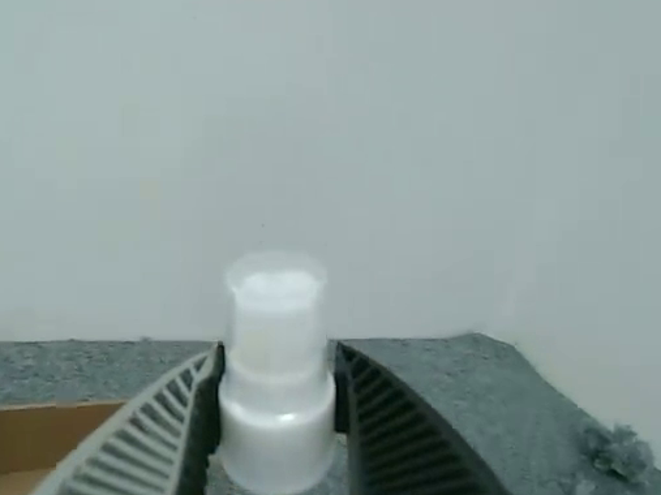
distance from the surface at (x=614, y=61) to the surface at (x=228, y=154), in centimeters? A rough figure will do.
45 centimeters
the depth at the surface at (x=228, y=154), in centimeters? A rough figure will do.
54 centimeters
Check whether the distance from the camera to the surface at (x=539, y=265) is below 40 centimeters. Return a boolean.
false
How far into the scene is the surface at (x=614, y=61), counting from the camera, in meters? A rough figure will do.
0.68 meters
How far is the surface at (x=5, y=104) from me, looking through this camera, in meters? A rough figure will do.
0.44 meters
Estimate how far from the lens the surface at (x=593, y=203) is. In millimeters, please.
733 millimeters
